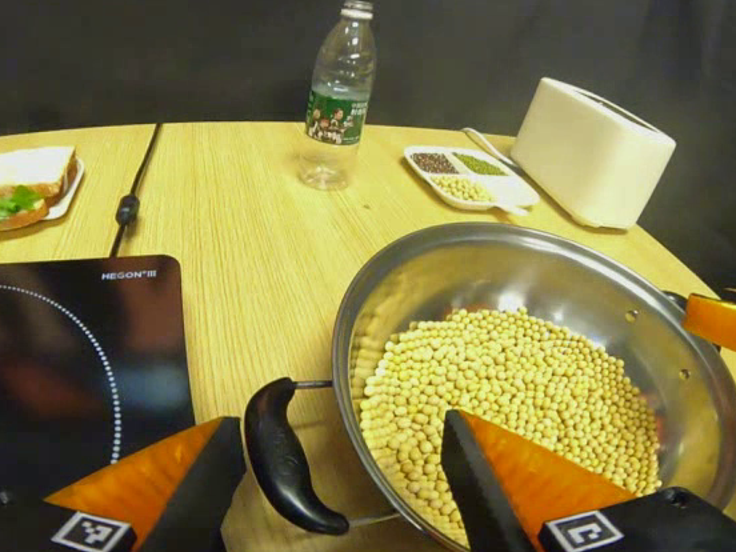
**Question:** How far away does point [463, 46] sit from the point where this was shot, in centimeters?
**Answer:** 59.9 centimetres

**Question:** How far away does point [55, 159] sit from the point where this was shot, in centimeters?
**Answer:** 31.4 centimetres

**Question:** How far away does point [47, 2] sit from the point where this was shot, in centimeters?
**Answer:** 30.3 centimetres

**Question:** How far away does point [539, 22] sit from the point where this was shot, in centimeters?
**Answer:** 60.0 centimetres

**Question:** How far away does point [327, 211] sit from the point where this was shot, in centimeters?
**Answer:** 37.5 centimetres

**Question:** How far away does point [288, 76] sit from the point where this was shot, in centimeters?
**Answer:** 54.1 centimetres

